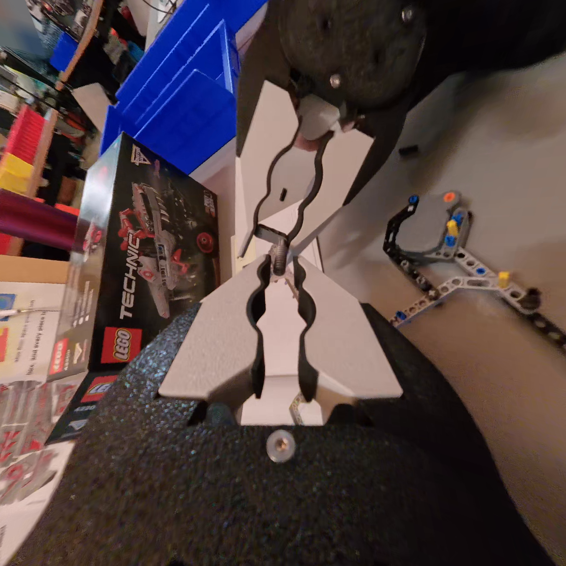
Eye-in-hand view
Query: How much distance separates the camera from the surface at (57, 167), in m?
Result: 1.558 m
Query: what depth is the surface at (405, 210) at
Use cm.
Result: 18.8 cm
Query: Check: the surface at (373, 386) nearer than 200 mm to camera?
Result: yes
